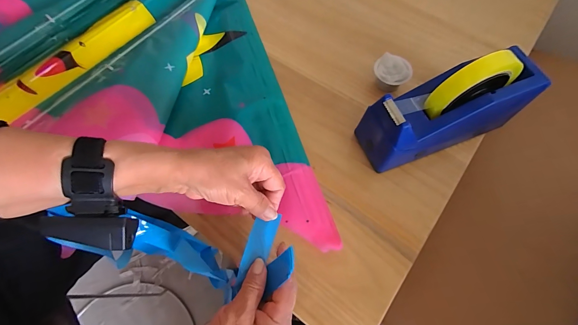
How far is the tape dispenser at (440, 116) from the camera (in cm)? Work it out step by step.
Endpoints: (360, 144), (541, 70)
Real size ≈ 23.4 cm
Size in the image = √((541 − 360)² + (144 − 70)²) = 196 px
Focal length ≈ 290 px
Distance from the camera = focal length × real size ÷ size in the image = 290 × 23.4 ÷ 196 = 34.6 cm
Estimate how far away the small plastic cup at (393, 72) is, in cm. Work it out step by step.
Endpoints: (378, 86), (408, 61)
Real size ≈ 5.8 cm
Size in the image = √((408 − 378)² + (86 − 61)²) = 39 px
Distance from the camera = focal length × real size ÷ size in the image = 290 × 5.8 ÷ 39 = 43.1 cm
